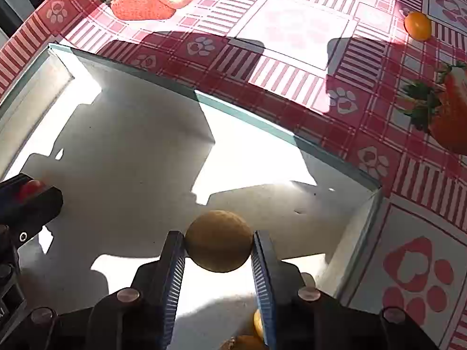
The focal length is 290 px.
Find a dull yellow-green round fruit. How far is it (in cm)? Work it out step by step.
Location: (219, 237)
Opposite edges: (212, 271), (223, 210)
Apparent size = √((223 − 212)² + (271 − 210)²) = 62 px
Actual size ≈ 2.5 cm
Depth = focal length × actual size ÷ apparent size = 290 × 2.5 ÷ 62 = 11.7 cm
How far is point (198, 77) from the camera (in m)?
0.174
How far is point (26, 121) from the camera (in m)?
0.169
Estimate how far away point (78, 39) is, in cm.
19.4
